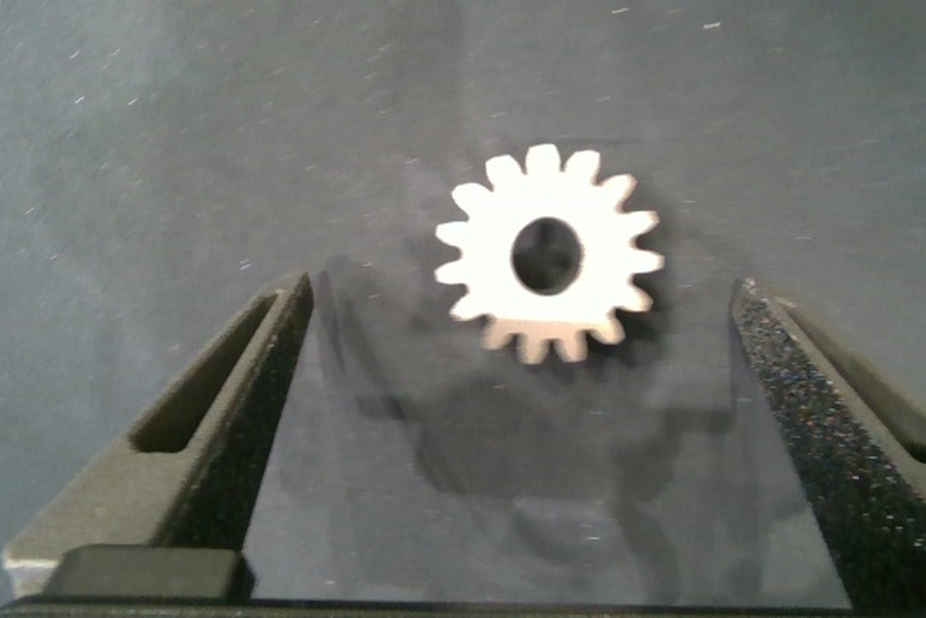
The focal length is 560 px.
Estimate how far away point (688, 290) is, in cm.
13.1
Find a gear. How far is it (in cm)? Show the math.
Location: (556, 194)
Edges: (462, 254), (659, 254)
Apparent size = 659 - 462 = 197 px
True size ≈ 3.8 cm
Distance = focal length × true size / apparent size = 560 × 3.8 / 197 = 10.8 cm
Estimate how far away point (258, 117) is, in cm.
13.0
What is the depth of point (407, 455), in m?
0.138
